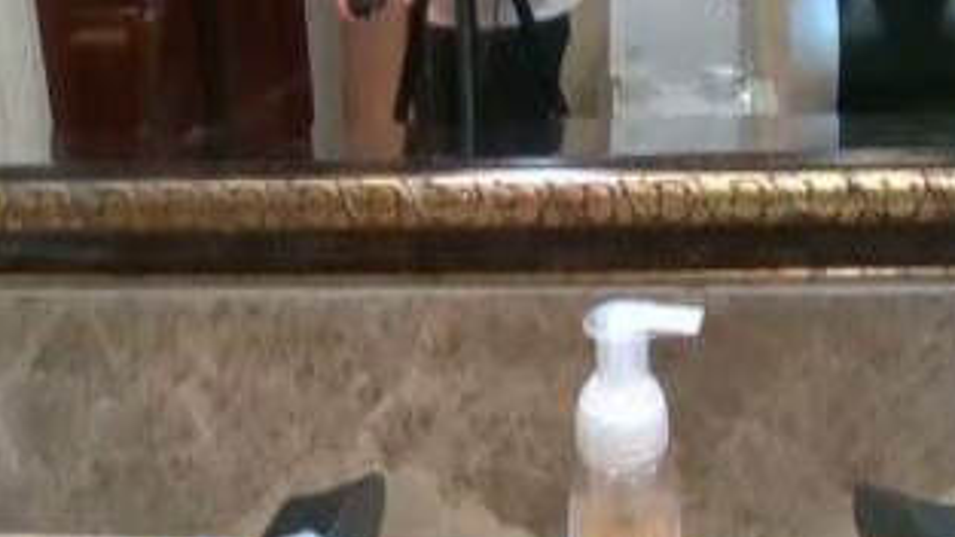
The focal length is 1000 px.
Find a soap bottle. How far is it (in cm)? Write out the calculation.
Position in the image: (623, 489)
Edge pixels: (579, 457), (670, 464)
Size in pixels = sqrt((670 - 579)**2 + (464 - 457)**2) = 91 px
Actual size ~ 4.1 cm
Distance = focal length * actual size / size in pixels = 1000 * 4.1 / 91 = 45.1 cm
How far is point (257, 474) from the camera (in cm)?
57.3
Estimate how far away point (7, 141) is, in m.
1.03
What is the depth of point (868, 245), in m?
0.51
